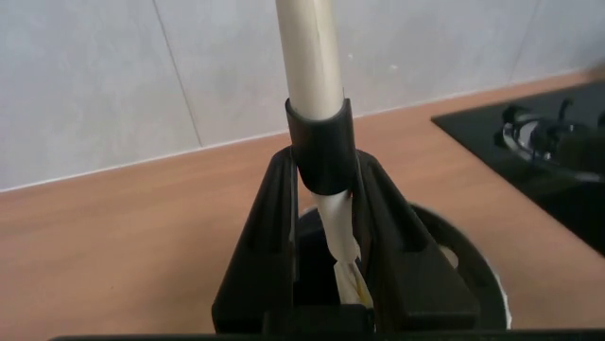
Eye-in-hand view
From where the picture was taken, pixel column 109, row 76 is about 21.0 in away.
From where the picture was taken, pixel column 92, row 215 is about 20.0 in away.
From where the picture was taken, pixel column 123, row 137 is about 23.8 in away.
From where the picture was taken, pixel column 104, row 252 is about 17.8 in away.
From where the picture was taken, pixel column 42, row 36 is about 18.6 in away.
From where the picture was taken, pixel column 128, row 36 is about 19.8 in away.
